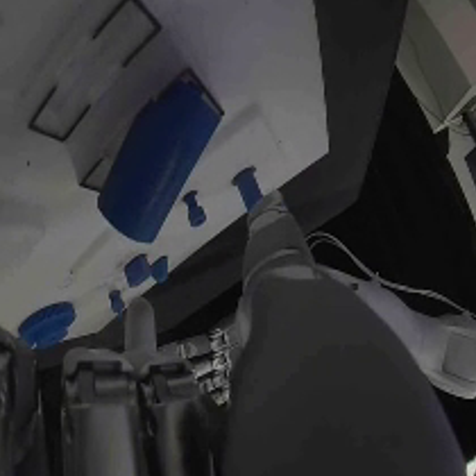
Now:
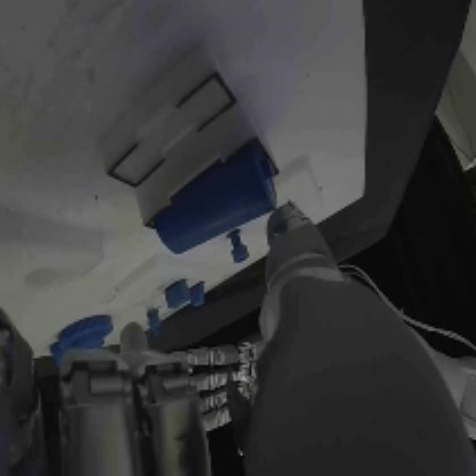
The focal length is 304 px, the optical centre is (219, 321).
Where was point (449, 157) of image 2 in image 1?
[418, 119]
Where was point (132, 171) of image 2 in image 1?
[57, 123]
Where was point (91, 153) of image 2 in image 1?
[13, 110]
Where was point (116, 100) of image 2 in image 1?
[32, 47]
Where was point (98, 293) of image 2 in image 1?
[54, 278]
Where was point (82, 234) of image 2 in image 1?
[20, 208]
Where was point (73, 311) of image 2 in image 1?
[32, 300]
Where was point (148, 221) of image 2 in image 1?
[83, 179]
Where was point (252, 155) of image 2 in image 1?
[185, 86]
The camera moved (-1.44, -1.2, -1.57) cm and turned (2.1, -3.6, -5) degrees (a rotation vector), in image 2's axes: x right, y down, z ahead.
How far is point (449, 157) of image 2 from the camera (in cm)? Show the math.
Match in image 1: (418, 119)
Lens distortion: too large to triangulate
Estimated depth ≈ 99.9 cm
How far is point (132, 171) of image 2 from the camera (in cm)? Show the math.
Match in image 1: (57, 123)
Lens distortion: too large to triangulate
Estimated depth ≈ 12.1 cm
